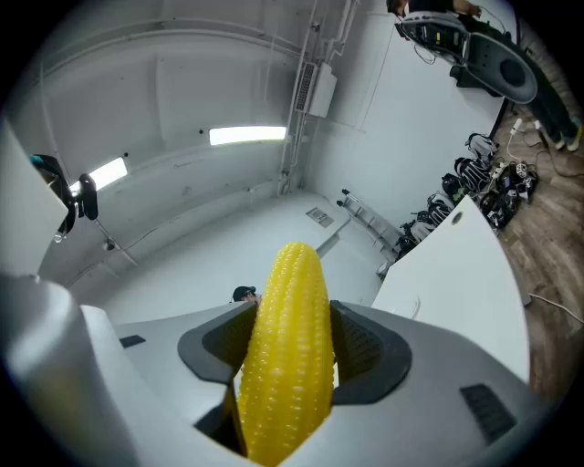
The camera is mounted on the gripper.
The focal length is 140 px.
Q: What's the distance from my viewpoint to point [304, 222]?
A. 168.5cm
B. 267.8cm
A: B. 267.8cm
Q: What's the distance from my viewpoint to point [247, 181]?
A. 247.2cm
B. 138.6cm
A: A. 247.2cm
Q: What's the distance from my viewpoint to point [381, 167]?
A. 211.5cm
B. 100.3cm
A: A. 211.5cm
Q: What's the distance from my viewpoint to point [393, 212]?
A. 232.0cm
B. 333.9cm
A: A. 232.0cm
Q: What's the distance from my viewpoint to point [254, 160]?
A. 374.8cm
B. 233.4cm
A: B. 233.4cm
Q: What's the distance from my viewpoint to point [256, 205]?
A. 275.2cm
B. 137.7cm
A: A. 275.2cm
